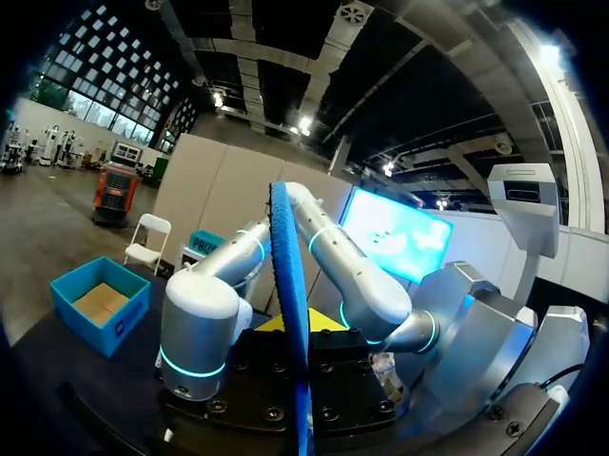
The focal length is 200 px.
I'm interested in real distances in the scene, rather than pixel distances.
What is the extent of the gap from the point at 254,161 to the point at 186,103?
641.1 cm

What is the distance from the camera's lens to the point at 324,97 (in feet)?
14.345

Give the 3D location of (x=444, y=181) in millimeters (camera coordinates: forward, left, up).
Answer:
(5173, -4584, 1644)

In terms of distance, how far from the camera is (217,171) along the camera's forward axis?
7.286 ft

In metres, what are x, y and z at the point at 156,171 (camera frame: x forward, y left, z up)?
(4.426, 4.168, 1.748)

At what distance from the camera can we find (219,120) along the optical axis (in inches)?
247.76

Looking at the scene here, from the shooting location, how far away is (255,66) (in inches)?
147.37

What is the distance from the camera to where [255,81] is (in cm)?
442.0

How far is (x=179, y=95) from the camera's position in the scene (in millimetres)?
5052

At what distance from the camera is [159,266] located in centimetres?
203.5

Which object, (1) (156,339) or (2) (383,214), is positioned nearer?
(1) (156,339)

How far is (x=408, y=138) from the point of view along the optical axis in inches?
172.41

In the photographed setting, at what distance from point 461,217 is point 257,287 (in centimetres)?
289.1

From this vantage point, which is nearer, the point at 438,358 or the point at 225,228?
the point at 438,358

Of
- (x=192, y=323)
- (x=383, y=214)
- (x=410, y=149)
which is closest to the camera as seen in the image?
(x=192, y=323)

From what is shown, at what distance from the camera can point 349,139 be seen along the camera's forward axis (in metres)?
5.831

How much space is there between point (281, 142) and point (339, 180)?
5.321 m

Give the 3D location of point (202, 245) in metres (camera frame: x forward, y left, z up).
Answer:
(1.692, 0.928, -0.119)

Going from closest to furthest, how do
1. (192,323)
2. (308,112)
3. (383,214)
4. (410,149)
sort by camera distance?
1. (192,323)
2. (383,214)
3. (410,149)
4. (308,112)

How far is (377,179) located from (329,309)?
19.004 feet

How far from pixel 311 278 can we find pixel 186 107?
7.669m

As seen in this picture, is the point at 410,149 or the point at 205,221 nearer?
the point at 205,221

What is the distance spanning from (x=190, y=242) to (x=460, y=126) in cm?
509.9
